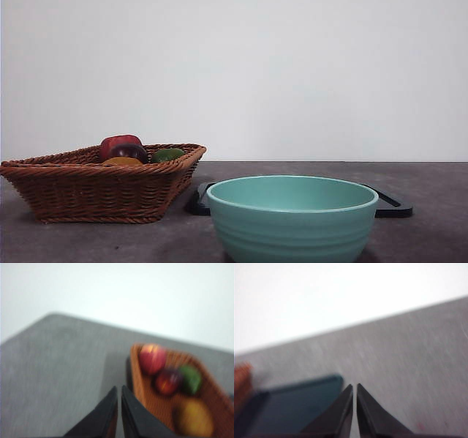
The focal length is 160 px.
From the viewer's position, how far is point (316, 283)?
675 mm

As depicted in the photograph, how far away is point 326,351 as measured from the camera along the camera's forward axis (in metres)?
0.571

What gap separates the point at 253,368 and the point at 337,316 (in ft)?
1.272

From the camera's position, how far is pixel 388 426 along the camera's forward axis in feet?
0.232

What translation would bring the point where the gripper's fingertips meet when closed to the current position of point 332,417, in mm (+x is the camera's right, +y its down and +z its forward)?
(-11, 2, -46)

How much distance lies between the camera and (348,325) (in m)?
0.748

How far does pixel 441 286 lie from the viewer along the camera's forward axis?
64.7cm

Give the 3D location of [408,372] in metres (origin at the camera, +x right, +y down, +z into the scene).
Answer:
(0.121, 0.050, 0.365)

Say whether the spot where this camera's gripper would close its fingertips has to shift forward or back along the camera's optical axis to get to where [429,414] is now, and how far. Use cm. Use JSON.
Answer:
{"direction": "forward", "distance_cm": 14.2}

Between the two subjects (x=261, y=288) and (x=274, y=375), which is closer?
(x=274, y=375)

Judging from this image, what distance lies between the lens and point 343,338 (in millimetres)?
635

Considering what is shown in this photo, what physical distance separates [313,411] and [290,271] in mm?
571

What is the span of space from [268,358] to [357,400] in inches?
25.36

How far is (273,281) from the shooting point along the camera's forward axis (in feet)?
2.223

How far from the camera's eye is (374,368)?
1.357 ft

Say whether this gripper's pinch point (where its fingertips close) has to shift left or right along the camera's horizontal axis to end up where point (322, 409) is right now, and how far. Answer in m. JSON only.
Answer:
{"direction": "left", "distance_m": 0.063}

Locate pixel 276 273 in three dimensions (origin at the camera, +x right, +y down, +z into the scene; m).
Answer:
(-0.309, -0.307, 0.664)

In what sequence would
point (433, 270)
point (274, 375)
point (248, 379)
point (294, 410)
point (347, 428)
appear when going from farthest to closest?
point (433, 270) > point (274, 375) > point (248, 379) > point (294, 410) > point (347, 428)

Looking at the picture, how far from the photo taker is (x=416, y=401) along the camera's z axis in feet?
0.962

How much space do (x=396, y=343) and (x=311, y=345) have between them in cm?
34.4

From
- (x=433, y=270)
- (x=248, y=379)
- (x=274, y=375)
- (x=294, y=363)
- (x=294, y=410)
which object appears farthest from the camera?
(x=433, y=270)

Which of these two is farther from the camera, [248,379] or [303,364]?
[303,364]

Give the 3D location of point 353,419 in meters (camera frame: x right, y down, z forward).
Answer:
(0.000, 0.125, 0.296)

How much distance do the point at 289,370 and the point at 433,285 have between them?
24.40 inches

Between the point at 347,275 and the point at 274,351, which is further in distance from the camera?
the point at 274,351

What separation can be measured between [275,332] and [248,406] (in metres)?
0.446

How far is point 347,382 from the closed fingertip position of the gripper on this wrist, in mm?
273
